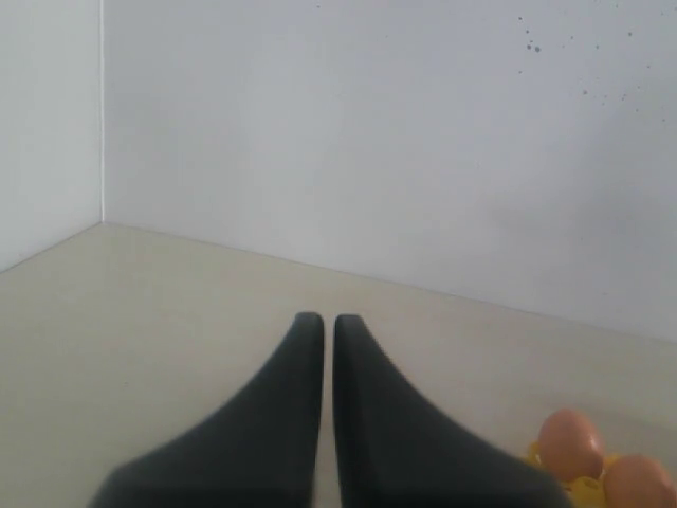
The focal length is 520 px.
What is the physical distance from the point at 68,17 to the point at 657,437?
763 mm

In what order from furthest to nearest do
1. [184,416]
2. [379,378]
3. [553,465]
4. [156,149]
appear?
[156,149] → [184,416] → [553,465] → [379,378]

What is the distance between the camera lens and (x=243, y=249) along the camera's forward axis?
748 millimetres

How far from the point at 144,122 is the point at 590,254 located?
605 millimetres

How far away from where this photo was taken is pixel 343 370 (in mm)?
90

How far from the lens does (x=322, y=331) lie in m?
0.104

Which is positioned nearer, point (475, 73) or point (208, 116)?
point (475, 73)

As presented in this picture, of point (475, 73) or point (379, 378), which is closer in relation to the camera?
point (379, 378)

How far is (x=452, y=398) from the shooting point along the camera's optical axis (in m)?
0.483

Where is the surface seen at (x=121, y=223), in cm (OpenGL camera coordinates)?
(-32.1, 1.0, -78.0)

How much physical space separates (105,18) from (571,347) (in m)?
0.709

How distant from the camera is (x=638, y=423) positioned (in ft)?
1.588

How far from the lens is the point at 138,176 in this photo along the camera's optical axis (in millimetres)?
750

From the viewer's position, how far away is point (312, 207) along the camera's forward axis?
703mm

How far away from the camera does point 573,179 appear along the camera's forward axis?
614 millimetres

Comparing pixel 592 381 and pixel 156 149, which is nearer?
pixel 592 381

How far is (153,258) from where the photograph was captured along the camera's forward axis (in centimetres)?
68.6

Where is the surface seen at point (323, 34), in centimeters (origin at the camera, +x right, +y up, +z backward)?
(-1.6, 23.3, -62.1)

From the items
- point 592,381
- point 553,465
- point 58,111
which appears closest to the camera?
point 553,465

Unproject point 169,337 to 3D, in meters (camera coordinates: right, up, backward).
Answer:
(-0.166, -0.106, -0.522)

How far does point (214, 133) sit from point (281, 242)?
0.173m

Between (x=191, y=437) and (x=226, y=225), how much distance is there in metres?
0.691

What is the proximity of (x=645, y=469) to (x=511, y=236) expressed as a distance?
35.1 cm
